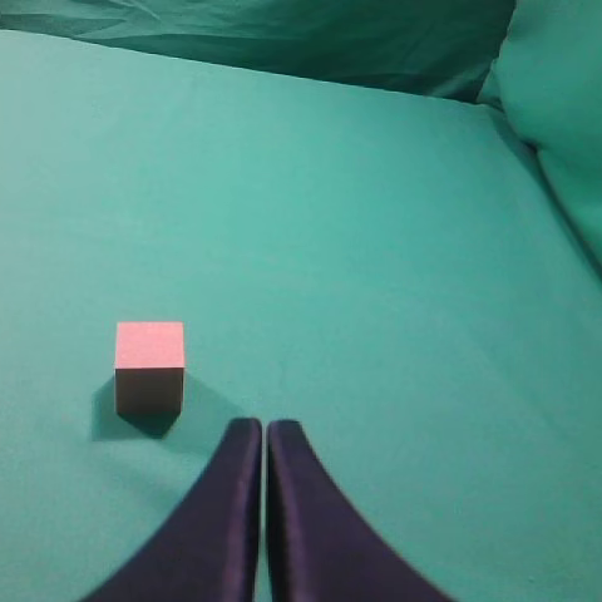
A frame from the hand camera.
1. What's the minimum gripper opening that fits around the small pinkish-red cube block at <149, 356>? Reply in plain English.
The small pinkish-red cube block at <149, 356> is approximately 2.8 centimeters in width.
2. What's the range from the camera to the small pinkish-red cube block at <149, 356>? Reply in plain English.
The small pinkish-red cube block at <149, 356> has a depth from the camera of 26.2 centimeters.
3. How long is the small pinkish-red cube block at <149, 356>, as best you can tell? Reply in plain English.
Tip to tip, the small pinkish-red cube block at <149, 356> measures about 4.1 centimeters.
